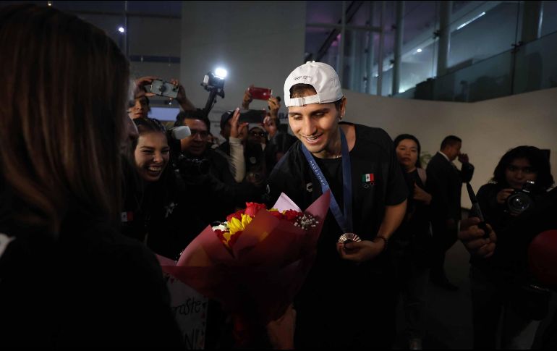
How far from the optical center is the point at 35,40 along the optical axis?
1.91ft

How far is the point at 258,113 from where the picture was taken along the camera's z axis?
350 cm

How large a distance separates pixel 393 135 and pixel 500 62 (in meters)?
0.75

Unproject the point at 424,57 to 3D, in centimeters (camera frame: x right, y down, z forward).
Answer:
(256, -206, 618)

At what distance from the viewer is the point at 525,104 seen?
159cm

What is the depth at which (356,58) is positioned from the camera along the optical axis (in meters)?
4.94

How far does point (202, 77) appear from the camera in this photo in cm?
596

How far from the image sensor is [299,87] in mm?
1547

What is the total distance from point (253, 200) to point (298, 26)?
15.9 ft

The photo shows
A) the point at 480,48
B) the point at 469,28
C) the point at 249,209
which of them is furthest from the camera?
the point at 469,28

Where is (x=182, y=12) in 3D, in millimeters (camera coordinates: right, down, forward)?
(-1695, -2879, 6258)

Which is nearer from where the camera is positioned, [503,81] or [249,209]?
[249,209]

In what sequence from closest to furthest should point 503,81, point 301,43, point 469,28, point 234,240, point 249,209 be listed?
point 234,240 < point 249,209 < point 503,81 < point 469,28 < point 301,43

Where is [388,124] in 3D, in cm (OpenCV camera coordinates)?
(72, -33, 230)

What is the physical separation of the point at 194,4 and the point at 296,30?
1.89 meters

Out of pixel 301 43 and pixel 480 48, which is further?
pixel 301 43

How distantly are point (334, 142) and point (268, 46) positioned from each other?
444 centimetres

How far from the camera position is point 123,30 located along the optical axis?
1.39 metres

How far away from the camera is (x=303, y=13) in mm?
6383

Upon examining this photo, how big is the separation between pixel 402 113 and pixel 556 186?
42.1 inches

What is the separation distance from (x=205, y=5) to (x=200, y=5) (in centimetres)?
10

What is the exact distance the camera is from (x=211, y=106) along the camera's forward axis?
3092 mm

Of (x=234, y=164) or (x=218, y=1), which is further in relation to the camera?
(x=218, y=1)
